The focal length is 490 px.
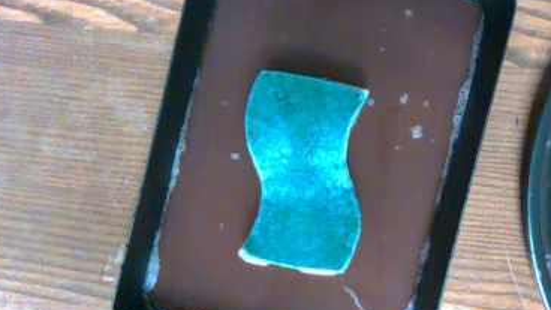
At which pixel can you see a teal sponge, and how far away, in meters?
(298,169), 0.293 meters

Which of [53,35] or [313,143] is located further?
[53,35]

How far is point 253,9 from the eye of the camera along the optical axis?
12.52 inches

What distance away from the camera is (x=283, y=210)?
0.969 ft

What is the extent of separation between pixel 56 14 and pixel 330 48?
177 mm

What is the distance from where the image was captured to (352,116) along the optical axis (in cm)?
29.2

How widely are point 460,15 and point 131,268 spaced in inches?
10.33

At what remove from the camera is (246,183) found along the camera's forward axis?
0.321 meters

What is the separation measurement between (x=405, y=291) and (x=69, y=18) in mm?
281

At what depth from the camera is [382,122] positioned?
314 mm

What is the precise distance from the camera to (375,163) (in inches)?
12.38

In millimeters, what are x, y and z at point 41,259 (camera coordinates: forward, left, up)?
(338, 151, -69)

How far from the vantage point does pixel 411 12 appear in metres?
0.311

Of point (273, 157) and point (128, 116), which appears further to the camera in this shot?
point (128, 116)

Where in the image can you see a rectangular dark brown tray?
(428, 125)

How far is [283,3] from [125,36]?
10.5 cm

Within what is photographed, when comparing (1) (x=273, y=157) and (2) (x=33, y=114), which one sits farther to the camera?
(2) (x=33, y=114)

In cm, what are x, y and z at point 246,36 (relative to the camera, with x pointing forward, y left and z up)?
(31.9, 1.7, 7.5)

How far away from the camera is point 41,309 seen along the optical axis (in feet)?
1.111
